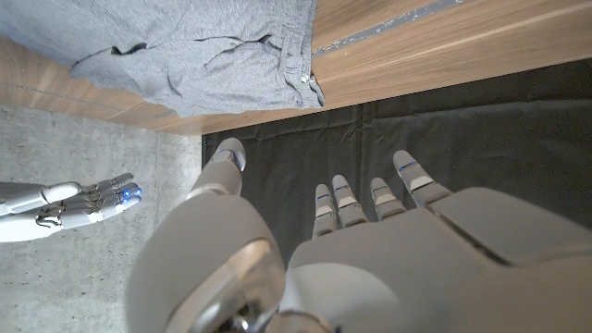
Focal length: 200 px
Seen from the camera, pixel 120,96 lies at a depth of 53.0 centimeters.
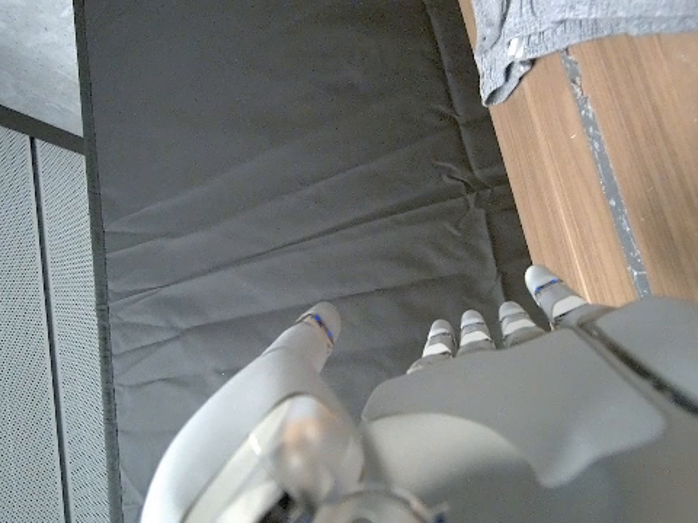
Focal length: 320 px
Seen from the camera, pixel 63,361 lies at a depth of 110.9 centimeters.
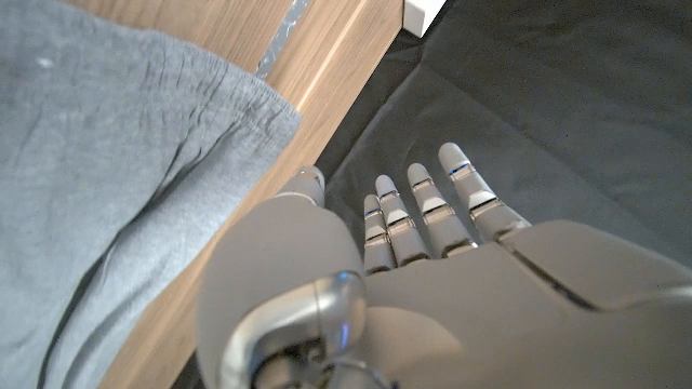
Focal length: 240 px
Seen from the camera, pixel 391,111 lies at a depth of 46.6 centimeters.
